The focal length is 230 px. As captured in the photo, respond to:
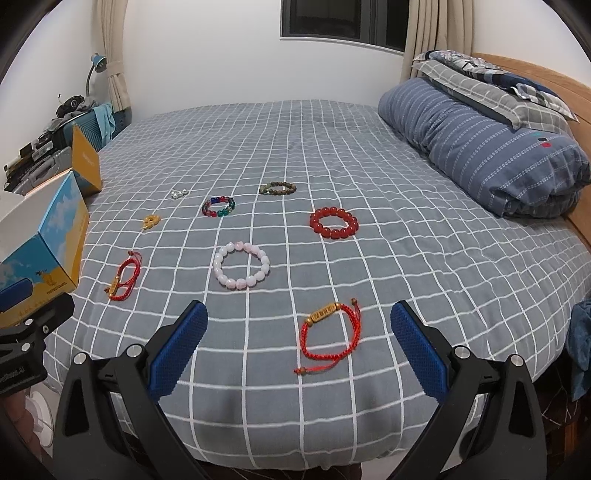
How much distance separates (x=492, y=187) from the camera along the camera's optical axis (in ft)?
1.140

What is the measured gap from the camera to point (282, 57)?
35.56 inches

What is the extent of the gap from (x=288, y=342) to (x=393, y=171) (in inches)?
20.03

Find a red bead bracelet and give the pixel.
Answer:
(334, 223)

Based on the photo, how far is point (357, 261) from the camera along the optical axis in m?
0.285

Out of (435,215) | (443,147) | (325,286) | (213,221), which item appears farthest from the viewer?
(443,147)

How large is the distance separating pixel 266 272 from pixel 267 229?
8.3cm

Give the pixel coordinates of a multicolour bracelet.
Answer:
(219, 206)

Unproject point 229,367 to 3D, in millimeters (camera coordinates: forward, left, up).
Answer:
(174, 65, -114)

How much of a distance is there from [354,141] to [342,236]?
1.806ft

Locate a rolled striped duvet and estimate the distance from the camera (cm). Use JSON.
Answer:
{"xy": [480, 148], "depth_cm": 37.7}

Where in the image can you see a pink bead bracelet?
(242, 266)

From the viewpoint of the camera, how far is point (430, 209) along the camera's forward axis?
37.5 cm

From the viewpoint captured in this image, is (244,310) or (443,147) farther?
(443,147)

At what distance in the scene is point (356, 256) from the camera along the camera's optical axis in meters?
0.291

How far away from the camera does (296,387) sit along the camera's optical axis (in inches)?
6.57

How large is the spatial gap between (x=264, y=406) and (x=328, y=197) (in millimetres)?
336

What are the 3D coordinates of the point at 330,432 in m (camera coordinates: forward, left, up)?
(0.140, -0.024, -0.161)

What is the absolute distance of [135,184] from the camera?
0.457 metres

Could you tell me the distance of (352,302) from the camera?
0.238 metres

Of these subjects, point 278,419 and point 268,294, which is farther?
point 268,294

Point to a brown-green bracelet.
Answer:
[278, 188]
